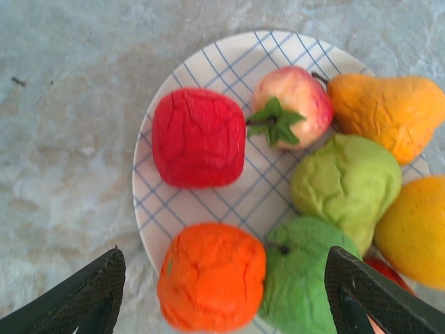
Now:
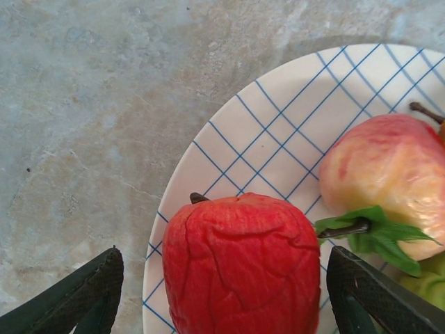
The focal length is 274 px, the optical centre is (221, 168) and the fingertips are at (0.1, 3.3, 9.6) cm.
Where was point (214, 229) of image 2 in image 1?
[188, 92]
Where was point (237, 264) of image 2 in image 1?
[199, 110]
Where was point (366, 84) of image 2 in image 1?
[285, 58]
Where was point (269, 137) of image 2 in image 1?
[222, 81]
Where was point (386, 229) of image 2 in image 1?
[282, 118]
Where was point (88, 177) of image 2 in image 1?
[95, 93]
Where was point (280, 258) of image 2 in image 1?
[222, 112]
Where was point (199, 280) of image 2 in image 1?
[178, 116]
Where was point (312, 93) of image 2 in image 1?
[251, 58]
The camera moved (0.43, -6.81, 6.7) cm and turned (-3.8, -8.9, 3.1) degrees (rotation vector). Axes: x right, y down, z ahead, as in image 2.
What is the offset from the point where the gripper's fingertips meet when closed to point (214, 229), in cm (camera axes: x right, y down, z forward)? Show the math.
Same point in image 1: (188, 92)
Lens distortion: small
Without the rotation = (188, 92) rotated by (3.8, 8.9, -3.1) degrees = (226, 73)
Disparity in y = 73 − 229 = -156 px
Pixels from centre = 73 − 168 = -95 px
Depth = (focal length × move down − pixels from centre × move ahead) ÷ disparity = (274 × (-6.81) − (-95) × 6.7) ÷ (-156) = (-1865.94 − (-636.5)) ÷ (-156) = -1229.44 ÷ (-156) = 7.9 cm
Right of the camera = (x − centre x) × depth ÷ focal length = (214 − 221) × 7.9 ÷ 274 = -0.2 cm
Down from the camera = (y − centre y) × depth ÷ focal length = (229 − 168) × 7.9 ÷ 274 = 1.8 cm
Offset = (right, down, depth) − fingertips = (-0.2, 1.8, 7.9) − (0.1, 3.3, 9.6) = (-0.3, -1.5, -1.7) cm
Would the fingertips close on that exact spot? no
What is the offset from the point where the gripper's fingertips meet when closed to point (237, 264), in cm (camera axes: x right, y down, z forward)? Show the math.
Same point in image 1: (199, 110)
Lens distortion: small
Without the rotation = (199, 110) rotated by (3.8, 8.9, -3.1) degrees = (238, 91)
Disparity in y = 91 − 264 = -173 px
Pixels from centre = 91 − 168 = -77 px
Depth = (focal length × move down − pixels from centre × move ahead) ÷ disparity = (274 × (-6.81) − (-77) × 6.7) ÷ (-173) = (-1865.94 − (-515.9)) ÷ (-173) = -1350.04 ÷ (-173) = 7.8 cm
Right of the camera = (x − centre x) × depth ÷ focal length = (237 − 221) × 7.8 ÷ 274 = 0.5 cm
Down from the camera = (y − centre y) × depth ÷ focal length = (264 − 168) × 7.8 ÷ 274 = 2.7 cm
Offset = (right, down, depth) − fingertips = (0.5, 2.7, 7.8) − (0.1, 3.3, 9.6) = (0.4, -0.6, -1.8) cm
Would the fingertips close on that exact spot? maybe
